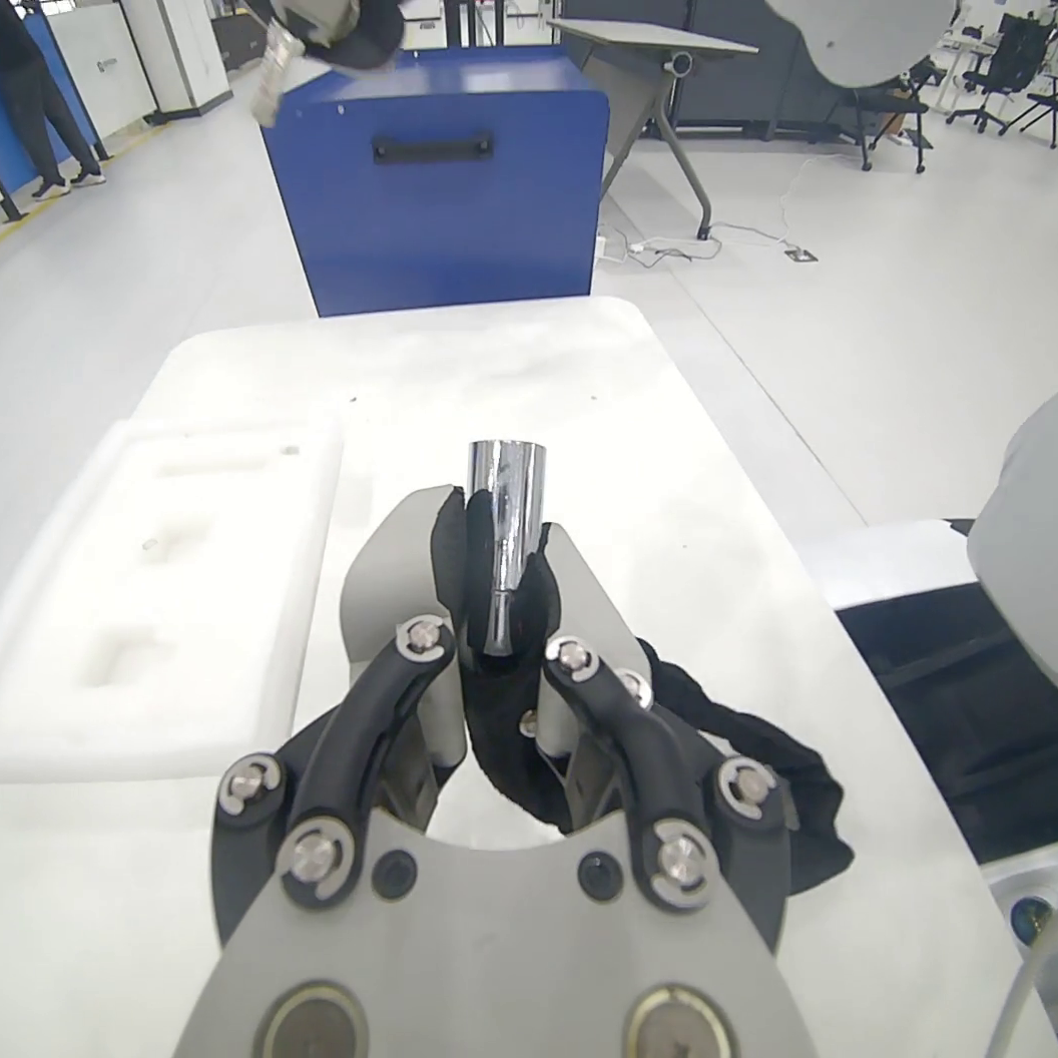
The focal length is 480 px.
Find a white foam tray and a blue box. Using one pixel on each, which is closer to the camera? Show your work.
White foam tray: pixel (142, 644), depth: about 29.7 cm
Blue box: pixel (449, 177), depth: about 56.7 cm
Compare the depths: 29.7 < 56.7
Closer: white foam tray
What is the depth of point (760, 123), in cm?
338.1
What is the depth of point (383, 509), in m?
0.406
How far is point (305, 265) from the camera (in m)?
0.649
